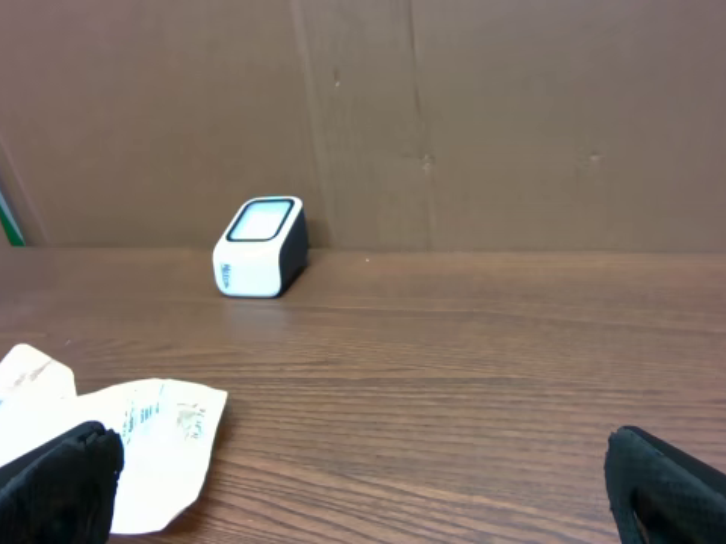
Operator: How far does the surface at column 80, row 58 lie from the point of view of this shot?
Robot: 73.3 centimeters.
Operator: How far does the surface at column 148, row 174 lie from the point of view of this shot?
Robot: 78.2 centimeters.
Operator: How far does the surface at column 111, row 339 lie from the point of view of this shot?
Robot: 55.0 centimeters.
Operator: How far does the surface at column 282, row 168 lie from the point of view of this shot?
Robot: 68.4 centimeters.
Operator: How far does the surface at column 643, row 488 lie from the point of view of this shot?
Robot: 8.1 centimeters.
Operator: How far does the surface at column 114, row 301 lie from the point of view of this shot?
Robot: 64.0 centimeters.
